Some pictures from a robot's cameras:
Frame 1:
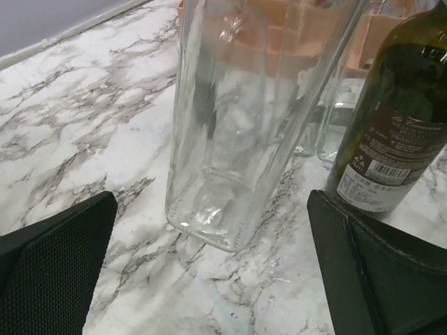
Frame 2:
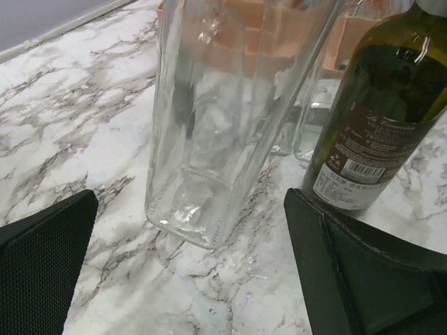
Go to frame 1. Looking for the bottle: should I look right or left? right
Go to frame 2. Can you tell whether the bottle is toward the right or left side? right
